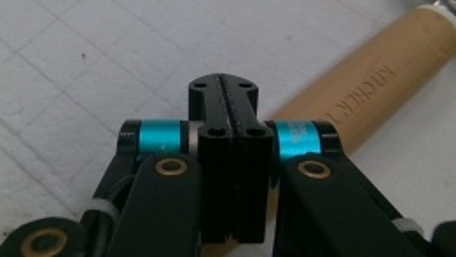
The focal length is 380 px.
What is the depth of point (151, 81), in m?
0.133
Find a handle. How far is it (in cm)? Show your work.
Location: (353, 97)
Opposite edges: (351, 54), (400, 106)
Size in the image = √((400 − 351)² + (106 − 54)²) = 71 px
Real size ≈ 2.3 cm
Distance from the camera = focal length × real size / size in the image = 380 × 2.3 / 71 = 12.3 cm
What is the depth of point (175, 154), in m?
0.074
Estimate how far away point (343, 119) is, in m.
0.104
